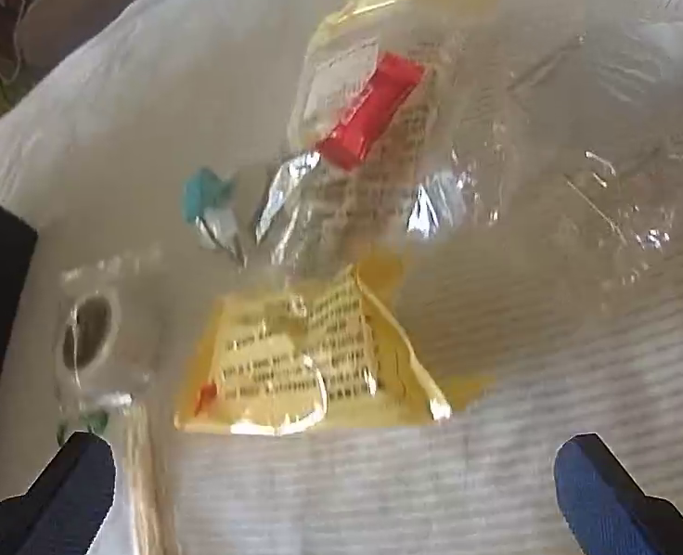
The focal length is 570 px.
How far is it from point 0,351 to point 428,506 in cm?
36.7

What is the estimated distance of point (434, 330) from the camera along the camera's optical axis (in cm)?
21.0

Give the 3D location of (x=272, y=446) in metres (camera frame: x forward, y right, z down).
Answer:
(0.226, -0.028, 0.069)

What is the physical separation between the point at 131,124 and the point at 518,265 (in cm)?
35.8

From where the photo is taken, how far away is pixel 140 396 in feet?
0.929

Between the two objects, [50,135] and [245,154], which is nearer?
[245,154]

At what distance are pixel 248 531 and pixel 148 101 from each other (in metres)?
0.360

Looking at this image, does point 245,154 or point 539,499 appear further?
point 245,154

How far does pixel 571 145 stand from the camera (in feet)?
0.667

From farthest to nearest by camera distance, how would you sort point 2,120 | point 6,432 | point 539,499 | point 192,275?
point 2,120 → point 6,432 → point 192,275 → point 539,499

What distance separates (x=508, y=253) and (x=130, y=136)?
0.337 meters

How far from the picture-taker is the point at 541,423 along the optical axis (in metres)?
0.172

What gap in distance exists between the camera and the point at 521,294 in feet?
0.646

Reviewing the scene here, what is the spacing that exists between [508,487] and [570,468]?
0.075 m

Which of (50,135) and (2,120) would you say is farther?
(2,120)

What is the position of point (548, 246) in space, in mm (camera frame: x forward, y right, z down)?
(198, 75, -11)

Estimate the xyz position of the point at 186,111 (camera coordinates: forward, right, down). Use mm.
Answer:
(395, -113, -120)

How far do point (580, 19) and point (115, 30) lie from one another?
522 mm

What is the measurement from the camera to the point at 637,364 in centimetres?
16.3

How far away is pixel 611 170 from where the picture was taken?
0.629 feet

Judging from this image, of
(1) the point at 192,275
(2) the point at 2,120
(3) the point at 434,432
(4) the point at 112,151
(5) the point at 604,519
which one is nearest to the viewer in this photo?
(5) the point at 604,519

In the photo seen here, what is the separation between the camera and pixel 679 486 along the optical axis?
13.9 centimetres

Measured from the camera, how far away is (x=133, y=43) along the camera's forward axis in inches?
21.01
